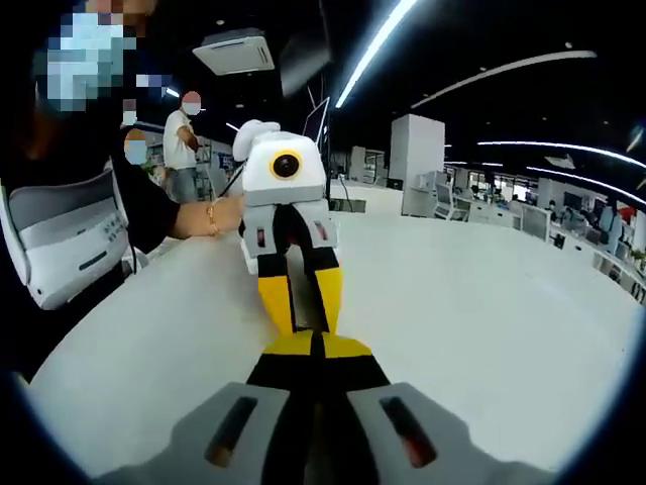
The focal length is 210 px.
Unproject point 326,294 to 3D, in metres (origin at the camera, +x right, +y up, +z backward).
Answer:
(0.001, -0.043, -0.151)

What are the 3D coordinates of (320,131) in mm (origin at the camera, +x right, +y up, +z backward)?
(-16, 391, -708)

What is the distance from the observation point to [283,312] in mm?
140

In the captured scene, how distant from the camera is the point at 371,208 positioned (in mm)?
1952

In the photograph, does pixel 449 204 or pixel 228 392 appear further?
pixel 449 204

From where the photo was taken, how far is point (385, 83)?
273.9cm

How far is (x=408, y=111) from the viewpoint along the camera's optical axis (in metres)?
3.564

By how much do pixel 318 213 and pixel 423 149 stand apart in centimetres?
431.2

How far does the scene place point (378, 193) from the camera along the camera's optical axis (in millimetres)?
1921

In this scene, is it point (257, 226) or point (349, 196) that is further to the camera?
point (349, 196)

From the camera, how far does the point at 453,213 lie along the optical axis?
248.6 cm

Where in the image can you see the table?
(485, 303)

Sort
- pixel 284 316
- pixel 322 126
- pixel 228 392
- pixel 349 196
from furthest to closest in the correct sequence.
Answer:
pixel 349 196, pixel 322 126, pixel 284 316, pixel 228 392

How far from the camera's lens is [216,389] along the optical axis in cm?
9.9

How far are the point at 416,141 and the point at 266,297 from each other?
4.335 metres

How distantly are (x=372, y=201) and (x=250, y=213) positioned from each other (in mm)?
1875

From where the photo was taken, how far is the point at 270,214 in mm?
167

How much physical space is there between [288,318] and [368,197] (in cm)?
189.6

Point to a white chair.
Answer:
(61, 237)
